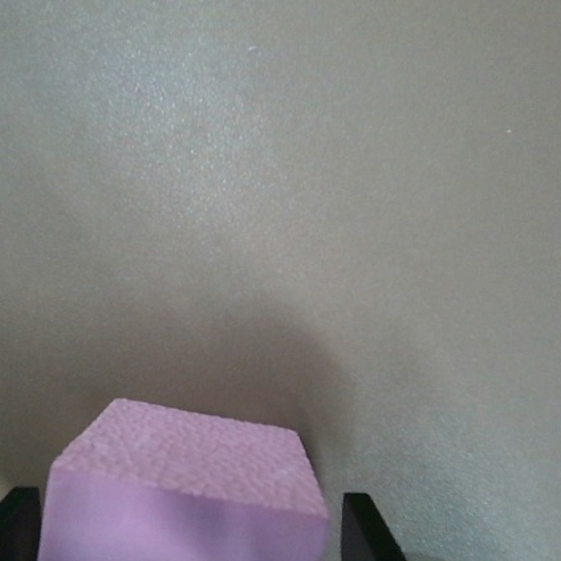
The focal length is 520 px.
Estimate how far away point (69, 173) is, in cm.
15.9
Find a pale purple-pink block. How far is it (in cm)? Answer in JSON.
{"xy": [186, 517], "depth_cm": 10.6}
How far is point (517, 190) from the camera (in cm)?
15.6
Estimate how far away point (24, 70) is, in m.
0.156
